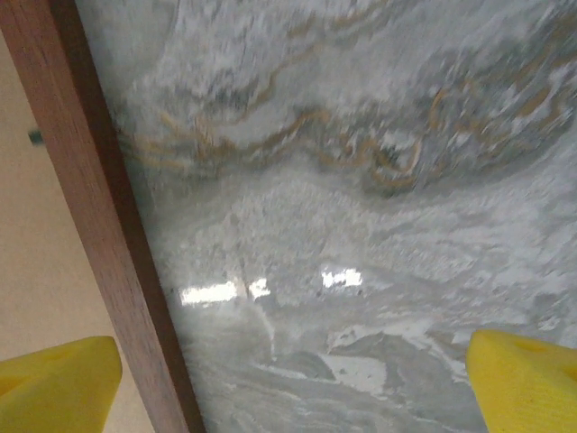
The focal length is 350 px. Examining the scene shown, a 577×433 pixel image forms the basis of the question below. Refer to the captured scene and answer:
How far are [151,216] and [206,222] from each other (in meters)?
0.020

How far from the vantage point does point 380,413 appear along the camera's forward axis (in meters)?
0.171

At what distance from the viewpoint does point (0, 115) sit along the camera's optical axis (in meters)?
0.114

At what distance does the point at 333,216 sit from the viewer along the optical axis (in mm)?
134

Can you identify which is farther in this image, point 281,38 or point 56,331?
point 56,331

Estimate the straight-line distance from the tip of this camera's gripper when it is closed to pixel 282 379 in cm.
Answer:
7.8

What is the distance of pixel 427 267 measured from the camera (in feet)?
0.470

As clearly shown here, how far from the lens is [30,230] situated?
128mm

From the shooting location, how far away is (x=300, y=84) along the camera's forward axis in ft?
0.383

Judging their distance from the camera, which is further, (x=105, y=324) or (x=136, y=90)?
(x=105, y=324)

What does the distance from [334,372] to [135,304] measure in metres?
0.092

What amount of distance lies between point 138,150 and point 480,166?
124 millimetres

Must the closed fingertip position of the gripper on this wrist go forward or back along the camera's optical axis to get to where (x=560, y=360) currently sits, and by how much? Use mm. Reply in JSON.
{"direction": "back", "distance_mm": 21}

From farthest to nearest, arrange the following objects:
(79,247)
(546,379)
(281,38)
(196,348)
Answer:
1. (196,348)
2. (79,247)
3. (281,38)
4. (546,379)

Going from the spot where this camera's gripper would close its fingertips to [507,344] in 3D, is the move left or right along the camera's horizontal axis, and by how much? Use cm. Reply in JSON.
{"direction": "right", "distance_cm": 4.9}

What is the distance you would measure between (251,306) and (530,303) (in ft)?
0.396

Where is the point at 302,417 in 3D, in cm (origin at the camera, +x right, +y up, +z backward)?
(0.6, -9.7, -16.9)

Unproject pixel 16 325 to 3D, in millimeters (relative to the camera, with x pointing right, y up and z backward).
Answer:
(-112, -44, -143)

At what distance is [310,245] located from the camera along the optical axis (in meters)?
0.138

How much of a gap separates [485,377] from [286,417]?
0.112 m

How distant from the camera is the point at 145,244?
133mm

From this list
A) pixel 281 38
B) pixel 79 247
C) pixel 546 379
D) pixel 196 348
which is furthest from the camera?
pixel 196 348

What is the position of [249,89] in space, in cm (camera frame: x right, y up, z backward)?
(-1.3, 4.2, -11.7)

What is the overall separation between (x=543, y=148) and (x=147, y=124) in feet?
0.466

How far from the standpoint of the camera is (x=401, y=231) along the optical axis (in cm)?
13.7

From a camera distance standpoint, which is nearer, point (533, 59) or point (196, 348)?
point (533, 59)

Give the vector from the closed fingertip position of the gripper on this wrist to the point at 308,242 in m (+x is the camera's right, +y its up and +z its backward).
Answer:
(0.006, 0.026, -0.044)
